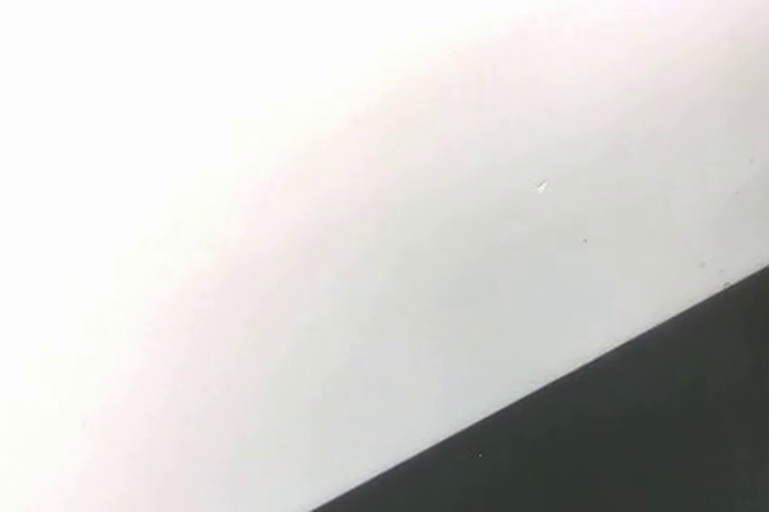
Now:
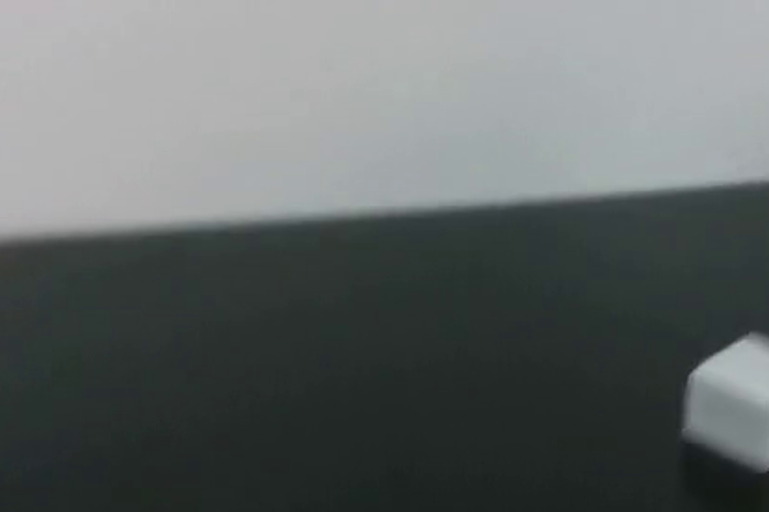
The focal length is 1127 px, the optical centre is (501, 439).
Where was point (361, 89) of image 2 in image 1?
[329, 398]
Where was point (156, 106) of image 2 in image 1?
[149, 500]
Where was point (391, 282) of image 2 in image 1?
out of view
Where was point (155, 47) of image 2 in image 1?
[126, 455]
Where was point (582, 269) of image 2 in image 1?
[608, 503]
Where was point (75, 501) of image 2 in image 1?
out of view
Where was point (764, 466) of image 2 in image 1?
out of view
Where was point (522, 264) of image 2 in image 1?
out of view
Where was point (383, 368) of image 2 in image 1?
out of view
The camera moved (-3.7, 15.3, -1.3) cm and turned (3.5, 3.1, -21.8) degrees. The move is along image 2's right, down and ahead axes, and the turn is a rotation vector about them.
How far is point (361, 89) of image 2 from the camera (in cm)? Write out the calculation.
In image 1: (329, 398)
Lens distortion: small
With the camera's turn undone = (329, 398) rotated by (-3.5, -3.1, 21.8) degrees = (283, 392)
Disparity in y = 392 - 89 = 303 px
Pixels from centre = 392 - 439 = -47 px
Depth = (focal length * move down - pixels from centre * move ahead) / disparity = (1127 * 15.3 - (-47) * (-1.3)) / 303 = (17243.1 - 61.1) / 303 = 17182 / 303 = 56.7 cm
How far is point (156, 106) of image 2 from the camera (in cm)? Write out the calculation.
In image 1: (149, 500)
Lens distortion: small
With the camera's turn undone = (149, 500) rotated by (-3.5, -3.1, 21.8) degrees = (71, 420)
Disparity in y = 420 - 106 = 314 px
Pixels from centre = 420 - 439 = -19 px
Depth = (focal length * move down - pixels from centre * move ahead) / disparity = (1127 * 15.3 - (-19) * (-1.3)) / 314 = (17243.1 - 24.7) / 314 = 17218.4 / 314 = 54.8 cm
